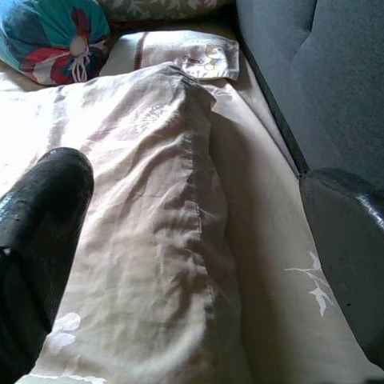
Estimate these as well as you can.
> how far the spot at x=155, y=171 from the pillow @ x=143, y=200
4.0 cm
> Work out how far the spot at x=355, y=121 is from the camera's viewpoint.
29.1 cm
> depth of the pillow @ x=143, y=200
30.0 cm
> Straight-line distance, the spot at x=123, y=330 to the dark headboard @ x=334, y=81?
30.1 cm
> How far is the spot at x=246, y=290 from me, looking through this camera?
35.2 cm
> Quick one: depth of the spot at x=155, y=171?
32.6 cm
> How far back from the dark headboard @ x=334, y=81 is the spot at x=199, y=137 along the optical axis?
8.8 cm
